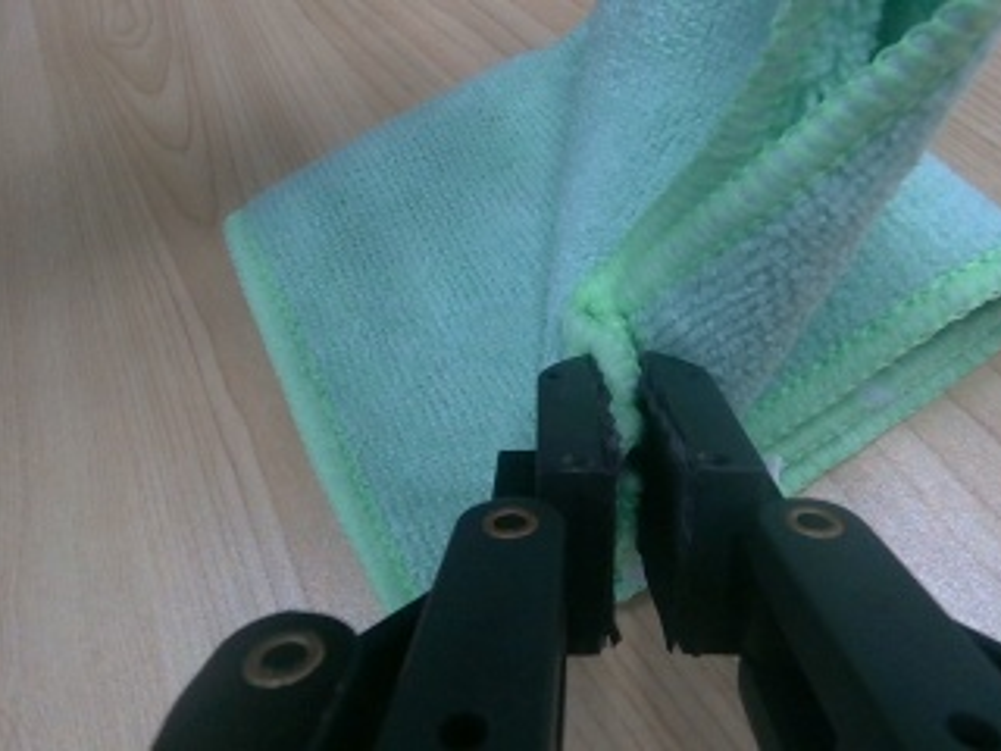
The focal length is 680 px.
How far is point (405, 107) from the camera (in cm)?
18.9
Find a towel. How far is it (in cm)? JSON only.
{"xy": [839, 276], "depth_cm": 8.6}
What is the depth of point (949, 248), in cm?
8.7
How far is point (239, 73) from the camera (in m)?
0.223
